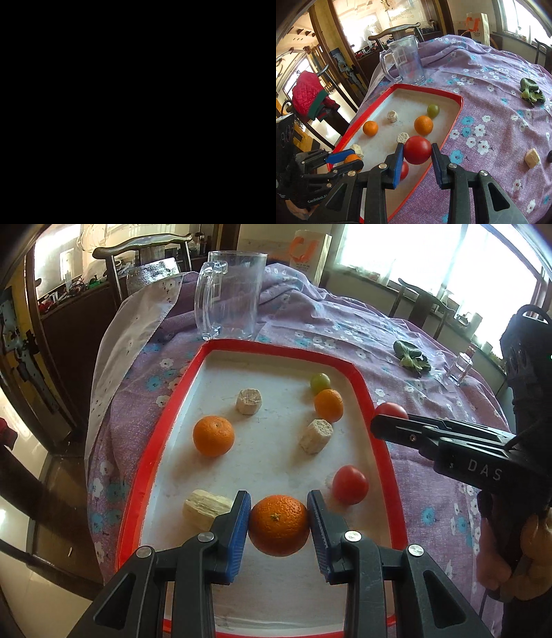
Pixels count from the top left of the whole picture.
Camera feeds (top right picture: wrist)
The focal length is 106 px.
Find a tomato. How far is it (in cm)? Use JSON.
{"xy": [417, 149], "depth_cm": 10.5}
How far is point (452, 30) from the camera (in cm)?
119.8
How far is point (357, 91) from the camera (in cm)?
115.0
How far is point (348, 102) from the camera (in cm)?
71.2
